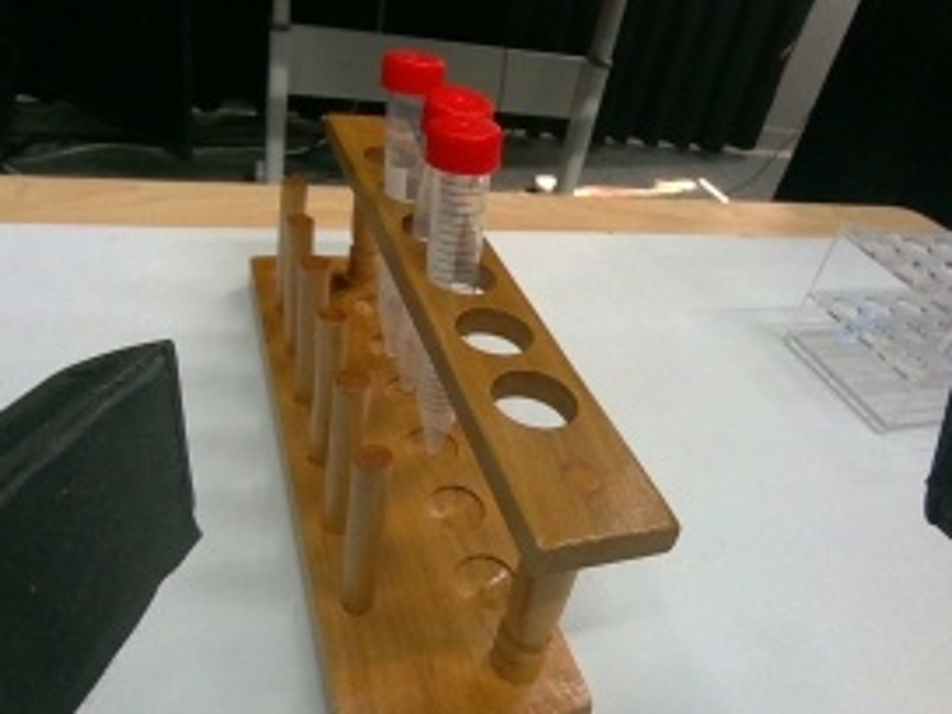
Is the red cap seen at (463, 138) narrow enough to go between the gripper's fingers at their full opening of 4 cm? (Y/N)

Y

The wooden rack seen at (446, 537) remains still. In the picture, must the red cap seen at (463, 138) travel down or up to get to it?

down

